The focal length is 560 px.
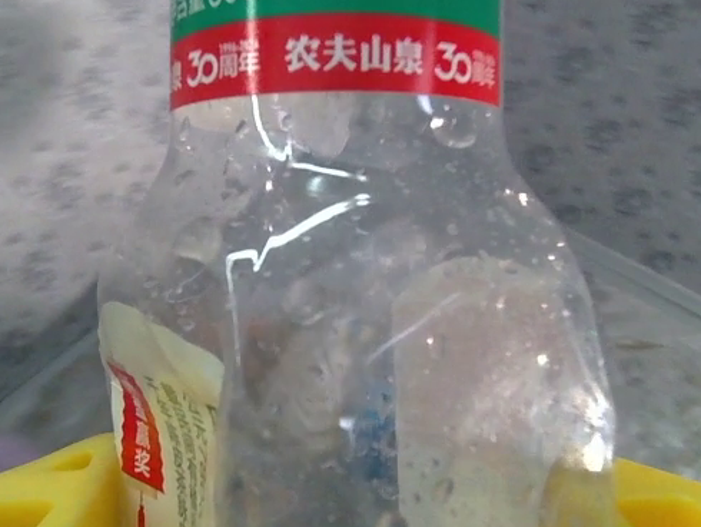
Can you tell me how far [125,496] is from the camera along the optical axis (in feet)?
0.23

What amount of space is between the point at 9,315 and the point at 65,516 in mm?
529

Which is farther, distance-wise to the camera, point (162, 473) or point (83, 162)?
point (83, 162)

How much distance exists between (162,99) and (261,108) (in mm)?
501

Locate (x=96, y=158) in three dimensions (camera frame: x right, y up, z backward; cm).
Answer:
(-23.2, 9.6, -50.0)

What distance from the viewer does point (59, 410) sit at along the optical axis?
528 mm

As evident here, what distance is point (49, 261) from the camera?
513 mm

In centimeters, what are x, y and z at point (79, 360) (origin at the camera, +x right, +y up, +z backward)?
(-27.9, -9.9, -56.2)

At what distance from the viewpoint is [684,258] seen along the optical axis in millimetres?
662

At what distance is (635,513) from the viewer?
0.07 meters

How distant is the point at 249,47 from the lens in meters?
0.07

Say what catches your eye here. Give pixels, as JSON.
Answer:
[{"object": "red band", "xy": [336, 63]}, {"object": "clear bottle", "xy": [358, 347]}]

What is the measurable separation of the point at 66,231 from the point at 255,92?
508mm

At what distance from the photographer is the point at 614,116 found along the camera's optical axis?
23.92 inches

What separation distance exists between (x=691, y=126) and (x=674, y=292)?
0.683ft

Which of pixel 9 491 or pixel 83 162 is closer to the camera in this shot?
pixel 9 491

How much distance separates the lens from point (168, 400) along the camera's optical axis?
6.6cm

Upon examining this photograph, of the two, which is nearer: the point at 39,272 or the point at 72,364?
the point at 39,272
